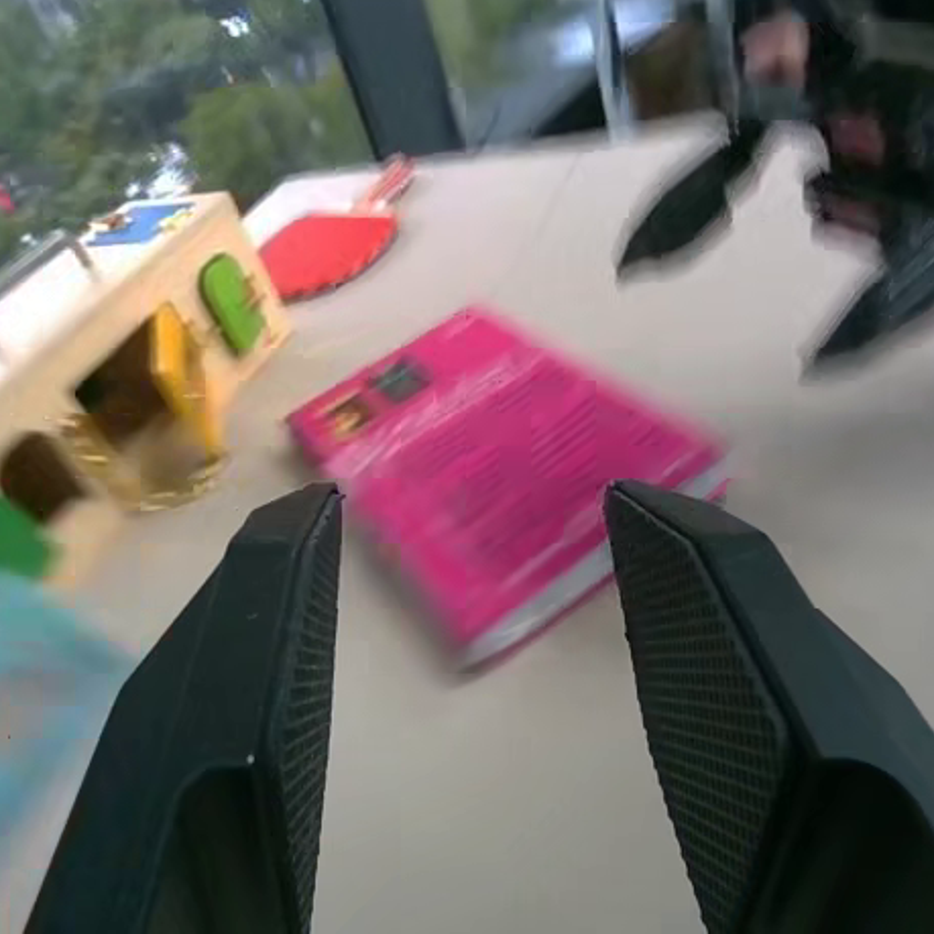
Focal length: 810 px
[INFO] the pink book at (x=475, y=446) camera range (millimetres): 431
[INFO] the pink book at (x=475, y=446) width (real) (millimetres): 152
